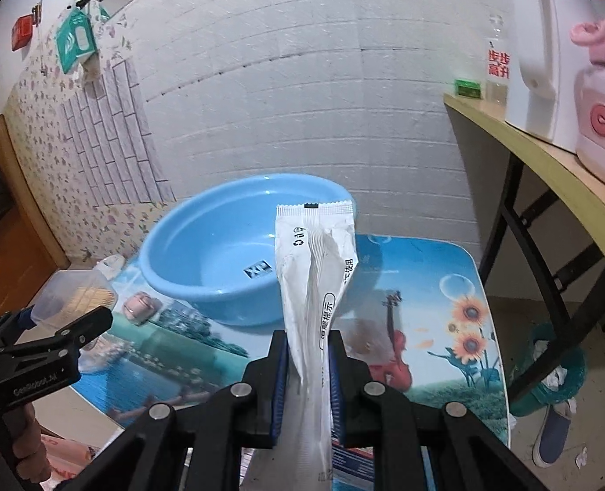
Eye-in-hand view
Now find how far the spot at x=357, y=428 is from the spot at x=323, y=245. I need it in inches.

4 inches

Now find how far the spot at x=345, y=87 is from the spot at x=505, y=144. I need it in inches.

18 inches

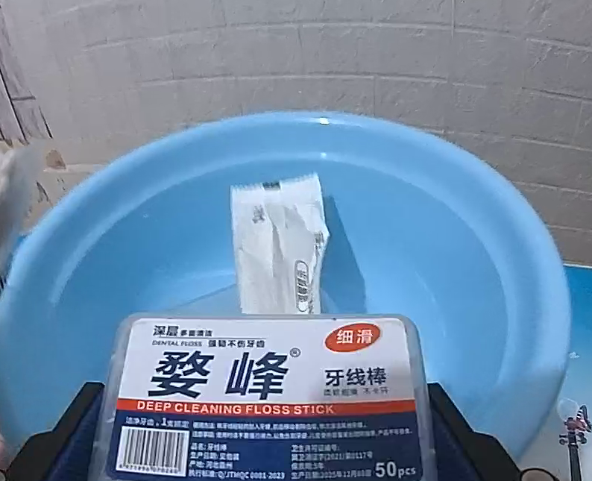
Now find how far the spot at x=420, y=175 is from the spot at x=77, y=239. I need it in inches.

8 inches

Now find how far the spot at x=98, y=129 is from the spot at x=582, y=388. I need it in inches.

31 inches

